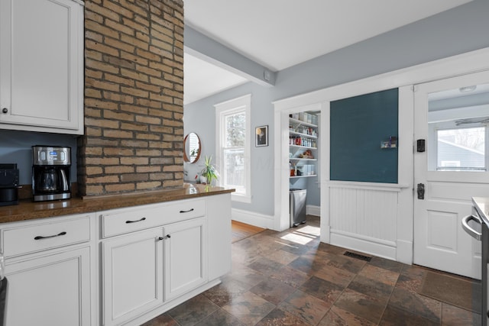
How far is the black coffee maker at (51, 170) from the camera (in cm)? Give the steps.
Endpoints: (51, 146), (51, 200)
Actual size ≈ 36.9 cm
Apparent size = 200 − 146 = 54 px
Focal length ≈ 220 px
Depth = focal length × actual size / apparent size = 220 × 36.9 / 54 = 150.3 cm
